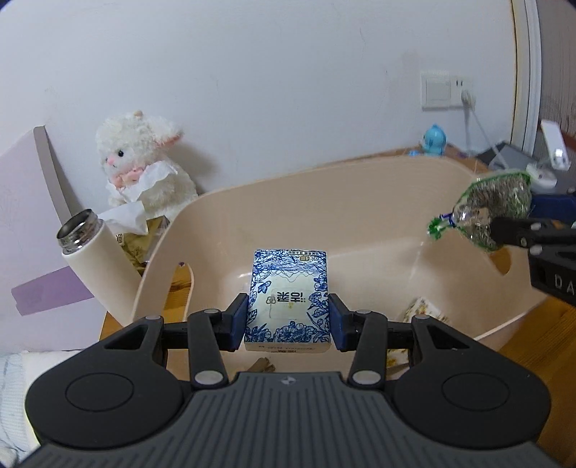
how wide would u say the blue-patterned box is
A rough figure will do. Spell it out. Four centimetres
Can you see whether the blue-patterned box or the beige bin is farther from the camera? The beige bin
